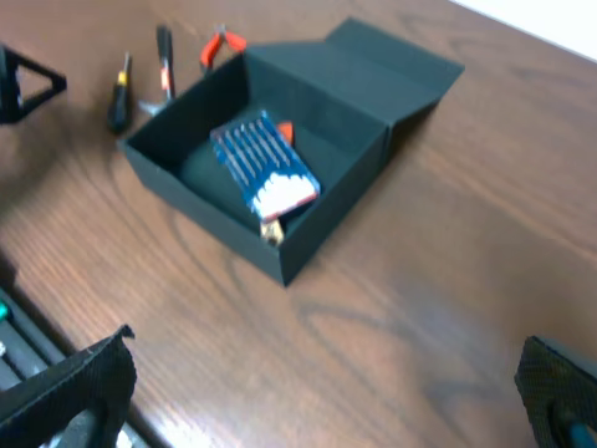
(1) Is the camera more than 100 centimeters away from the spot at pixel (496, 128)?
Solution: no
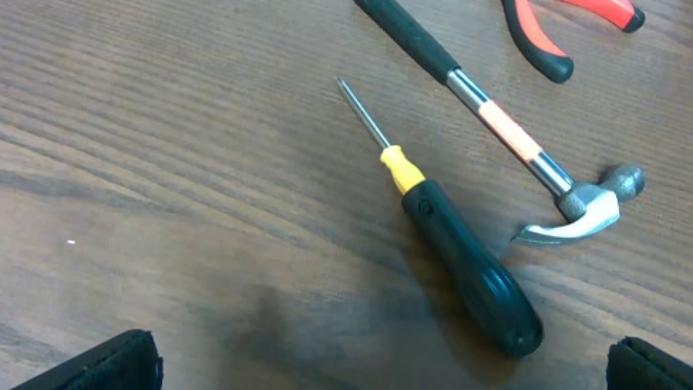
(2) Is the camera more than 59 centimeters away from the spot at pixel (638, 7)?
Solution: no
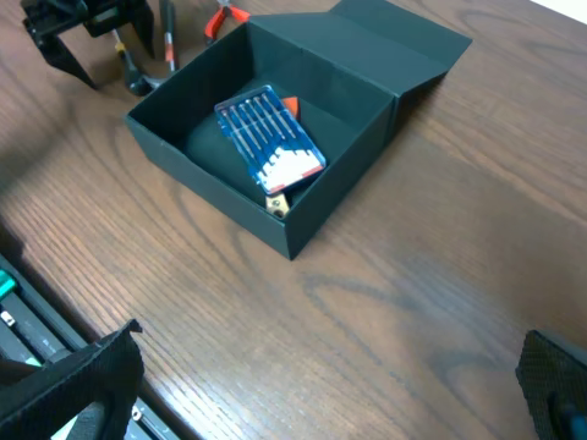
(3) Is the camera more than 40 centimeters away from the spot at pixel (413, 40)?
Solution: yes
